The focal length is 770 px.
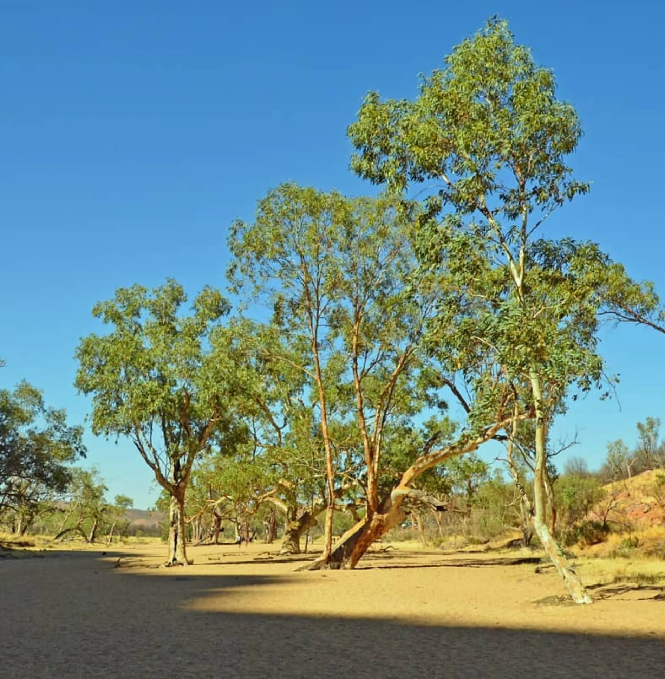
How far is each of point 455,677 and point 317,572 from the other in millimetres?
17317

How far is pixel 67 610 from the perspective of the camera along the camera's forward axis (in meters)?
13.1

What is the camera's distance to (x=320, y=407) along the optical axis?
26.9 meters

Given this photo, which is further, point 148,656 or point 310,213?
point 310,213

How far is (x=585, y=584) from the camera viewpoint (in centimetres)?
1882

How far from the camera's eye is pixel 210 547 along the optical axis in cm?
5631

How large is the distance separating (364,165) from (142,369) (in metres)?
12.6

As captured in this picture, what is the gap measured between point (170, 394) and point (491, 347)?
47.3 ft

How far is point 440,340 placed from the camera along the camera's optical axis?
1585 cm

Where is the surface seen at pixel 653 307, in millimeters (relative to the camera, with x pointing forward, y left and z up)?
(15910, -6513, 642)

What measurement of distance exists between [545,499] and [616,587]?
3.90 m

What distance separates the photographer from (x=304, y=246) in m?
24.2

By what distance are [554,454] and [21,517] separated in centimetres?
6350

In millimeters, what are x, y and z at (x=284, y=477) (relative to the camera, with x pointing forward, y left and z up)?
(34226, 2189, -6239)

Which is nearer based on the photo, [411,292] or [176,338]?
[411,292]

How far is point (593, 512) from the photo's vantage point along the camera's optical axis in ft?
147

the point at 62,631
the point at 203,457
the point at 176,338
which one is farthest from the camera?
the point at 203,457

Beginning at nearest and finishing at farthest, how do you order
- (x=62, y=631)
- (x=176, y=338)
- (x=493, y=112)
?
1. (x=62, y=631)
2. (x=493, y=112)
3. (x=176, y=338)

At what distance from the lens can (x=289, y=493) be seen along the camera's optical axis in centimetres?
3736

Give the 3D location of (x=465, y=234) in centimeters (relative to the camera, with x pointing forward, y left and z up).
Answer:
(1582, -271, 213)

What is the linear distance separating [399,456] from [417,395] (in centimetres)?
260

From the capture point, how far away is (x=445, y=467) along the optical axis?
33.7 meters

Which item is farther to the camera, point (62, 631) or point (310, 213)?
point (310, 213)
